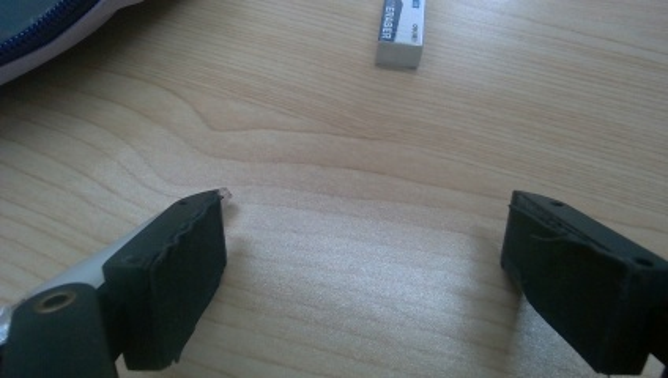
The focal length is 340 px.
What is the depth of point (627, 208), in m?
0.11
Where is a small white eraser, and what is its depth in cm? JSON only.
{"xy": [402, 19], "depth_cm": 13.7}
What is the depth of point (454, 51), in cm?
14.4
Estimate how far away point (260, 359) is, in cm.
8.8
